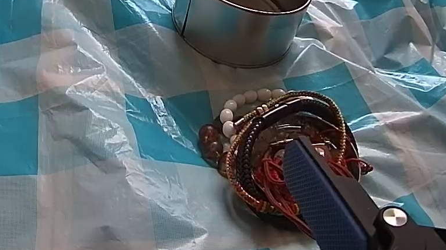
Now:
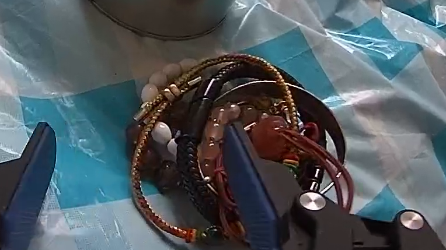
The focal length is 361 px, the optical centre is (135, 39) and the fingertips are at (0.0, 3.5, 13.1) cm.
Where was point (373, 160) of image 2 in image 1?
[397, 170]
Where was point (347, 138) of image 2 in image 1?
[376, 151]
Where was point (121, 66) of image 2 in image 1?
[200, 83]
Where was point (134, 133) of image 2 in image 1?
[205, 131]
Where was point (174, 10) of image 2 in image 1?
[243, 46]
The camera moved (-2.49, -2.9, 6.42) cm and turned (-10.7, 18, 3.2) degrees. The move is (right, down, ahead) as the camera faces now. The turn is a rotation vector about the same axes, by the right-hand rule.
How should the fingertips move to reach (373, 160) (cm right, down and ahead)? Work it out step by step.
Match in image 1: (397, 170)
Lens distortion: too large to triangulate
Depth ≈ 15.8 cm
Right of the camera ≈ 13.0 cm
Down from the camera ≈ 6.6 cm
From the fingertips = (right, down, depth) - fingertips = (13.0, 6.6, 15.8) - (0.0, 3.5, 13.1) = (13.0, 3.1, 2.7) cm
Between the fingers? no
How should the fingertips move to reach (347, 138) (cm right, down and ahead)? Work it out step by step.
Match in image 1: (376, 151)
Lens distortion: too large to triangulate
Depth ≈ 16.6 cm
Right of the camera ≈ 11.5 cm
Down from the camera ≈ 5.4 cm
From the fingertips = (right, down, depth) - fingertips = (11.5, 5.4, 16.6) - (0.0, 3.5, 13.1) = (11.5, 1.9, 3.5) cm
Between the fingers? no
